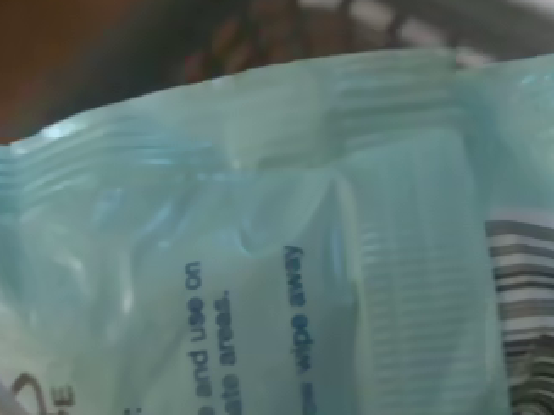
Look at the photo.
What's the range from the camera to the surface at <398, 24>? Round it. -> 0.33 m
Depth of the surface at <324, 0> from the viewer? Round it. -> 0.34 m
Looking at this photo, what's the depth of the surface at <393, 14>? Round it. -> 0.32 m
How far is the surface at <134, 7> from where the picture was taken? Round it. -> 0.30 m
The surface at <27, 124> — depth? Round it. -> 0.29 m
If you stretched a string from the surface at <27, 124> straight to the surface at <134, 7>, how long would it be? Round it. -> 0.08 m
